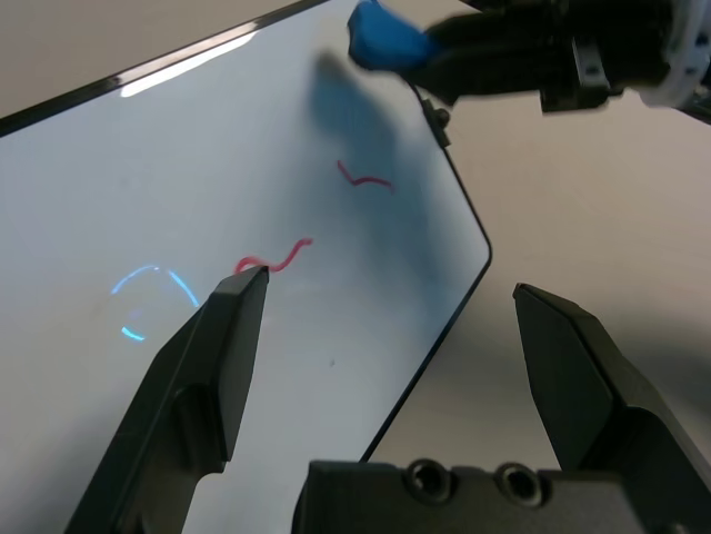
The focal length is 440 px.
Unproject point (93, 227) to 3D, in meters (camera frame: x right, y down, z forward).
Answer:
(-0.101, -0.016, 0.167)

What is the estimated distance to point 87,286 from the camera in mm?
164

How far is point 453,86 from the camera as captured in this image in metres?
0.23

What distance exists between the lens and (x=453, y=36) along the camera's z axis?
0.741 feet

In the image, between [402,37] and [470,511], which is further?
[402,37]

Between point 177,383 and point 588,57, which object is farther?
point 588,57

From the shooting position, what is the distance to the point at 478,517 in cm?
5.6

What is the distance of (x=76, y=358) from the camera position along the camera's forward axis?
15.9 cm

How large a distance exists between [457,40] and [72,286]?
0.21 m

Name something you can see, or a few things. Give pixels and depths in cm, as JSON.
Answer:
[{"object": "eraser", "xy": [383, 33], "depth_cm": 22.5}]

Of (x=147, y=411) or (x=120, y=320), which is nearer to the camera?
(x=147, y=411)

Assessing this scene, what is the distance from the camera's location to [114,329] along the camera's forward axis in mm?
169

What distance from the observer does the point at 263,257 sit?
8.68 inches

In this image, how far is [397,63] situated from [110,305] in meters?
0.18

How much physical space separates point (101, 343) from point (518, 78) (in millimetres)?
221

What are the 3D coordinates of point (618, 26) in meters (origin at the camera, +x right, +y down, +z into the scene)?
(0.114, -0.105, 0.189)

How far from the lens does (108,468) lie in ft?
0.20
